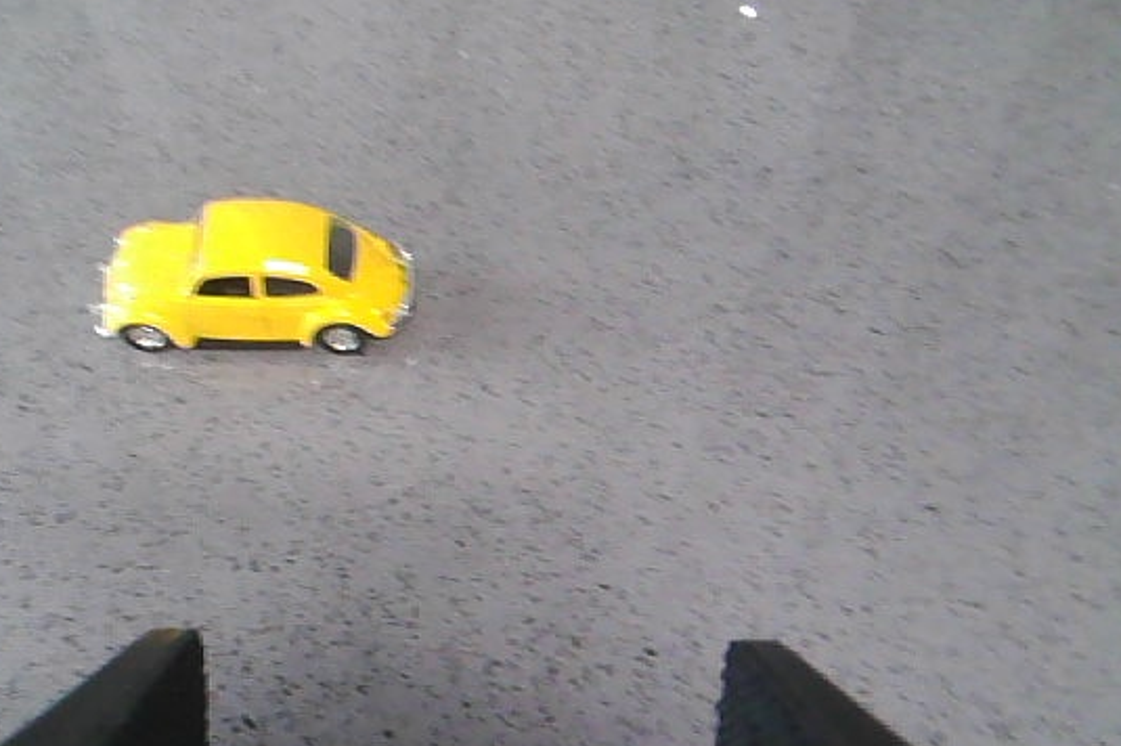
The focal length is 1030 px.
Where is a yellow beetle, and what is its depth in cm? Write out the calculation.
Location: (265, 273)
Opposite edges: (104, 274), (412, 277)
Apparent size = √((412 - 104)² + (277 - 274)²) = 308 px
Physical size ≈ 10.6 cm
Distance from the camera = focal length · physical size / apparent size = 1030 · 10.6 / 308 = 35.4 cm
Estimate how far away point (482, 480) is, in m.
0.336
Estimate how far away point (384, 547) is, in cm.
32.2
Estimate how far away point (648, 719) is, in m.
0.291
